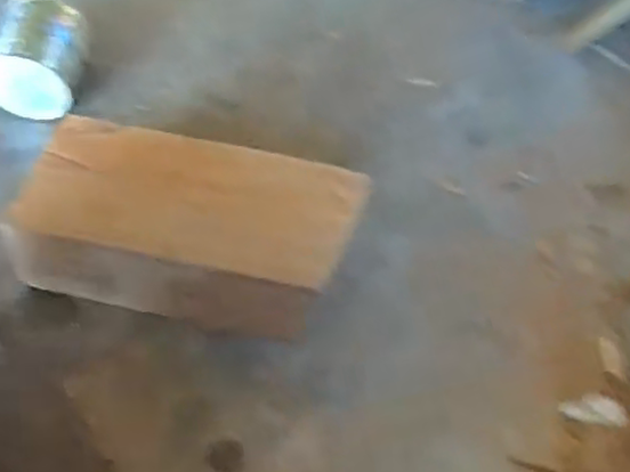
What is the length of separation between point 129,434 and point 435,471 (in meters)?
0.276

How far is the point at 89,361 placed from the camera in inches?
29.12

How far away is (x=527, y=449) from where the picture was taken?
2.350ft

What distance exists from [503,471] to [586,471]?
0.075 m

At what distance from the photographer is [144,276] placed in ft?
2.352

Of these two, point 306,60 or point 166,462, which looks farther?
point 306,60

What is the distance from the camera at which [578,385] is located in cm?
75.3

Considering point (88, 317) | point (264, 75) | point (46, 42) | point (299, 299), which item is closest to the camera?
point (299, 299)

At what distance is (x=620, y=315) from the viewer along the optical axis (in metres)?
0.788

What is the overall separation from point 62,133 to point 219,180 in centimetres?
17.9

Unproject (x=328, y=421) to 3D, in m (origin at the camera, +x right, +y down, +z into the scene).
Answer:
(0.010, 0.169, 0.730)

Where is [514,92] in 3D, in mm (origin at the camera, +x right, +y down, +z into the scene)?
(249, -182, 963)

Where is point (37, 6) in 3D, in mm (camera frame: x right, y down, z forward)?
(-333, -275, 885)

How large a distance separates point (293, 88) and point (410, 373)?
39.3 centimetres

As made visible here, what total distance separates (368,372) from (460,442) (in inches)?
4.13

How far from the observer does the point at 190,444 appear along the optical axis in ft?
2.326

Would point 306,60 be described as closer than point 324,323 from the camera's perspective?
No

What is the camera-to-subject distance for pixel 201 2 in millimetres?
1049

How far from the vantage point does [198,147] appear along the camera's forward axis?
0.760 metres

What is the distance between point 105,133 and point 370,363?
1.136ft

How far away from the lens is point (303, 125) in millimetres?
940

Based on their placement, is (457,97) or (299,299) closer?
(299,299)

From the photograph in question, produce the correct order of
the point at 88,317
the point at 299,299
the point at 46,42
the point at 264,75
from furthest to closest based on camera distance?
1. the point at 264,75
2. the point at 46,42
3. the point at 88,317
4. the point at 299,299
